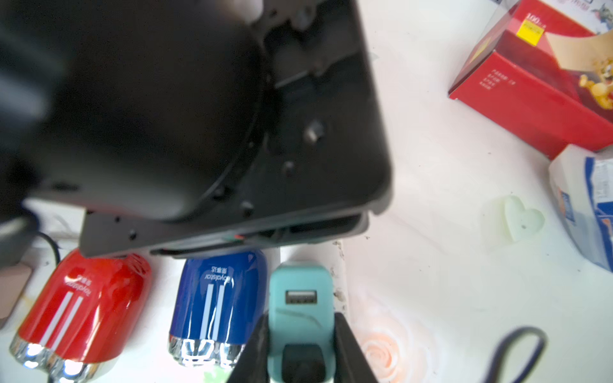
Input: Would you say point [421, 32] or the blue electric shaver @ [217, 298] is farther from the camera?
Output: Point [421, 32].
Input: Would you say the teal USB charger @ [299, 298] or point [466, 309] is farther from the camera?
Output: Point [466, 309].
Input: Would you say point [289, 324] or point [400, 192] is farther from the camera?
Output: Point [400, 192].
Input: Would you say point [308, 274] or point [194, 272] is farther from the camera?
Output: Point [194, 272].
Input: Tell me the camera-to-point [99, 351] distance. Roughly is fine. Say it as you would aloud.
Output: Twelve centimetres.
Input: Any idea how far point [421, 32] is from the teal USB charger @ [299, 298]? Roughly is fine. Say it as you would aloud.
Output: Twenty-four centimetres.
